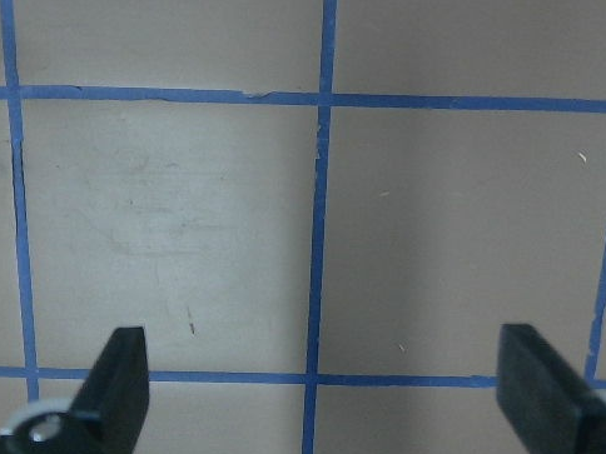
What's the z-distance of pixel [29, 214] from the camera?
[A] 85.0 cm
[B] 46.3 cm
B
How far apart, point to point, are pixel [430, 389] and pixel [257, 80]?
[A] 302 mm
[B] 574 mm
A
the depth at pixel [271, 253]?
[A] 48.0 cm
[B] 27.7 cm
A
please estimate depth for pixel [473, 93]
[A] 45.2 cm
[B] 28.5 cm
A
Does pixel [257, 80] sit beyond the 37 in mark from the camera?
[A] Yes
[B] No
B
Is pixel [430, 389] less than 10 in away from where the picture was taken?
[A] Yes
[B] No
B
